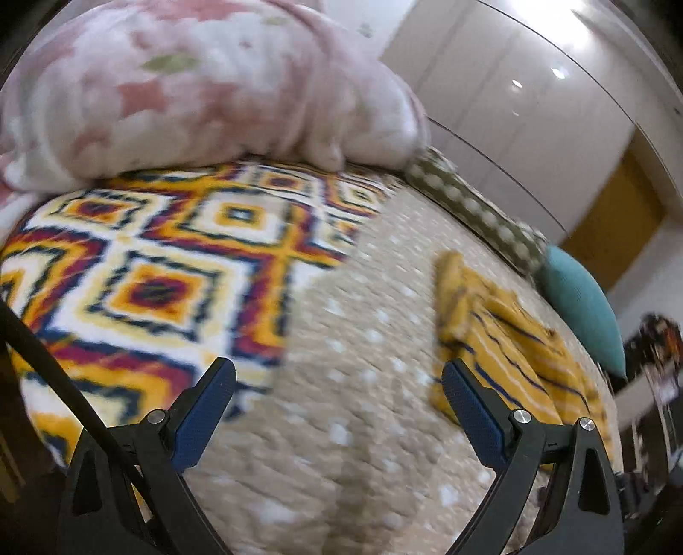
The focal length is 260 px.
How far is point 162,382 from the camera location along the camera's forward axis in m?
0.112

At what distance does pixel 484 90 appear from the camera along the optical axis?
1.368m

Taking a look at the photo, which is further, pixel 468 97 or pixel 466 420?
pixel 468 97

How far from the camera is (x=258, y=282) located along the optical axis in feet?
0.646

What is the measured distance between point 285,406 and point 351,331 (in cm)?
8.4

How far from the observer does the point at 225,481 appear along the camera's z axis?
0.288 feet

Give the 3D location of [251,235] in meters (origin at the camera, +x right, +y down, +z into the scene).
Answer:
(-0.081, -0.048, 0.233)

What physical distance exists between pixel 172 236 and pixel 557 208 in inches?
94.43

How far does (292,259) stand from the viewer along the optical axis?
0.233 metres

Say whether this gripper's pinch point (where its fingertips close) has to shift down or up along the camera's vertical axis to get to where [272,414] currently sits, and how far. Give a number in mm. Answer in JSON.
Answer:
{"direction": "down", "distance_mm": 31}

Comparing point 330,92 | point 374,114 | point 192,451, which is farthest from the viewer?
point 374,114

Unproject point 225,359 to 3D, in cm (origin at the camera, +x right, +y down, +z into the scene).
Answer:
(-4.9, 3.2, 10.5)

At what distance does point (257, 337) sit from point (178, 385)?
0.061 metres

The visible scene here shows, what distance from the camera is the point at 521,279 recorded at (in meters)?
0.516

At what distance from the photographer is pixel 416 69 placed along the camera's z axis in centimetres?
151.4

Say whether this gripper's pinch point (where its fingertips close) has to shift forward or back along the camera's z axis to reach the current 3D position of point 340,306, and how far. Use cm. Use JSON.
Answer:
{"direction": "forward", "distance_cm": 8.0}

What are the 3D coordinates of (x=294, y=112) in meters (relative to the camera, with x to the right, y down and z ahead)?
(-0.061, -0.239, 0.301)

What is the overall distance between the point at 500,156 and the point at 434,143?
55.2 cm

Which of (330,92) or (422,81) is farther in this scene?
(422,81)

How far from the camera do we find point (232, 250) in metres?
0.210

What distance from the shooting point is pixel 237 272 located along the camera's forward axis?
0.195m

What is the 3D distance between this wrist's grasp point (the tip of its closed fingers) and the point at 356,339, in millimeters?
65

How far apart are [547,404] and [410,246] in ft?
0.884

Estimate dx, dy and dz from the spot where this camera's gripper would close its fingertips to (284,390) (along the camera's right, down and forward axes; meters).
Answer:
(-0.030, 0.023, 0.007)

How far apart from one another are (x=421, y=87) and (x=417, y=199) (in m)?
1.806

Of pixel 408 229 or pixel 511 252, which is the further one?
pixel 511 252

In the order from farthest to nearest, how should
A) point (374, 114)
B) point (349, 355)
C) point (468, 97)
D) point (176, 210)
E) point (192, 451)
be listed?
1. point (468, 97)
2. point (374, 114)
3. point (176, 210)
4. point (349, 355)
5. point (192, 451)
